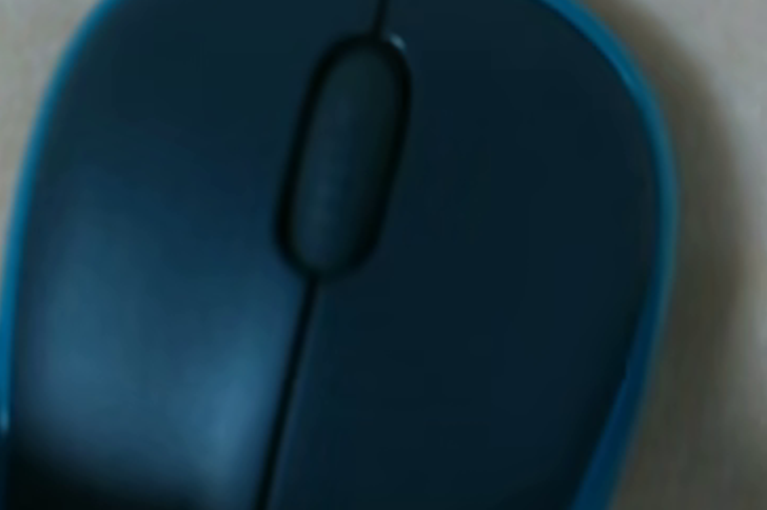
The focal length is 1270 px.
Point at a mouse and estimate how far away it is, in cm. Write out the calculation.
Pixel: (340, 249)
Opposite edges: (12, 228), (663, 321)
Apparent size = √((663 - 12)² + (321 - 228)²) = 658 px
Actual size ≈ 6.2 cm
Distance from the camera = focal length · actual size / apparent size = 1270 · 6.2 / 658 = 12.0 cm
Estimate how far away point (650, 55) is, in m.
0.14
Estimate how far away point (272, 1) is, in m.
0.12
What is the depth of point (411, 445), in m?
0.11
